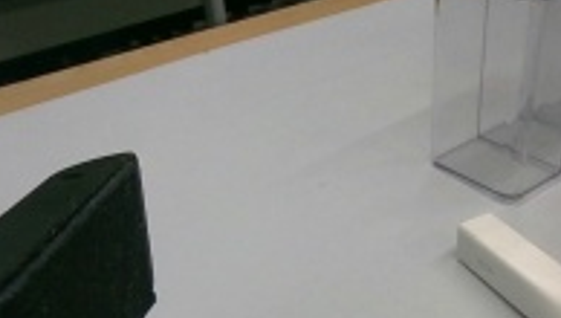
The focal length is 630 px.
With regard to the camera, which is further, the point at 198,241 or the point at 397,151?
the point at 397,151

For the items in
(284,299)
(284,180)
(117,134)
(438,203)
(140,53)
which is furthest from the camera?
(140,53)

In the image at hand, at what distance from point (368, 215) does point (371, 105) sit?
0.12 m

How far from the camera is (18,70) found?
72.03 inches

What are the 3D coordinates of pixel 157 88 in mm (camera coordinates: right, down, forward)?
(-87, -50, 472)

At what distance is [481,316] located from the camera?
0.814 ft

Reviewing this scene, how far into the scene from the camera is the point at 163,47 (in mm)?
602

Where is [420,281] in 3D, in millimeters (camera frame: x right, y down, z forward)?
(62, 54, 269)

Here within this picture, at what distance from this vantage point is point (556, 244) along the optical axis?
28.2 cm

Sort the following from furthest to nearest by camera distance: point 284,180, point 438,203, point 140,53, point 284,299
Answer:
point 140,53 > point 284,180 > point 438,203 > point 284,299

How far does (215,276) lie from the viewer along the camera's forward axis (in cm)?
28.7

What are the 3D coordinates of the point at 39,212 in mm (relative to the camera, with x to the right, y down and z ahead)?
(-31, 7, 85)

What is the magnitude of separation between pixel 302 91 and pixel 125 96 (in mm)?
125

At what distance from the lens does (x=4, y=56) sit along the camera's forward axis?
1750 mm

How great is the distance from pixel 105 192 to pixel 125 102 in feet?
1.23

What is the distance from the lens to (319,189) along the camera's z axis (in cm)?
34.0

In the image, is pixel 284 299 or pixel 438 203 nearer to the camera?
pixel 284 299

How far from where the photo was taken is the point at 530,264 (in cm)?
24.1

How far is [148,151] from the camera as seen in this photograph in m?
0.39

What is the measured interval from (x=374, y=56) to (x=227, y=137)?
0.16m

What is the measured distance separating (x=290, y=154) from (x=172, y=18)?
184.7 centimetres

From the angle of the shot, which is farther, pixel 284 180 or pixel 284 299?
pixel 284 180

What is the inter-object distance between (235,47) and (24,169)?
0.21 metres
